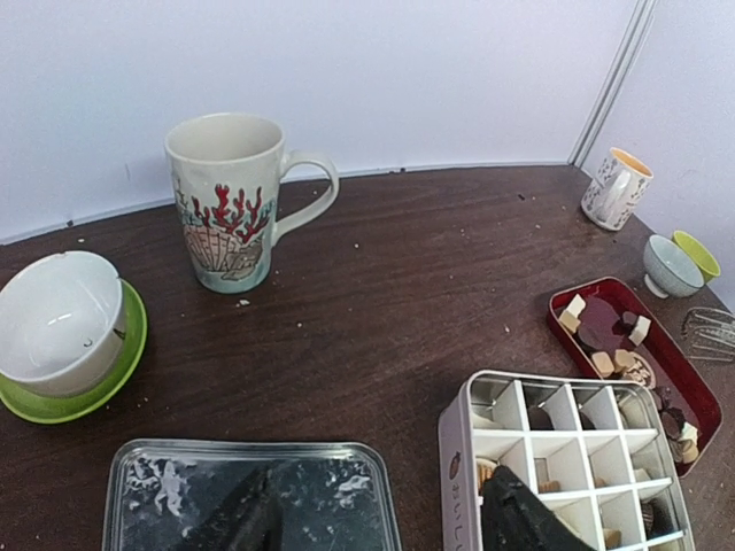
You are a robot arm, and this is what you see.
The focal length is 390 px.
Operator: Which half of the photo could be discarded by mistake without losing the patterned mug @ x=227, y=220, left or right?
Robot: right
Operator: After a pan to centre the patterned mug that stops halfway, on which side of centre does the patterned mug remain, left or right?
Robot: left
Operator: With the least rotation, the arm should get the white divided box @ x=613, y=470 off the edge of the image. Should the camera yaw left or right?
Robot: left
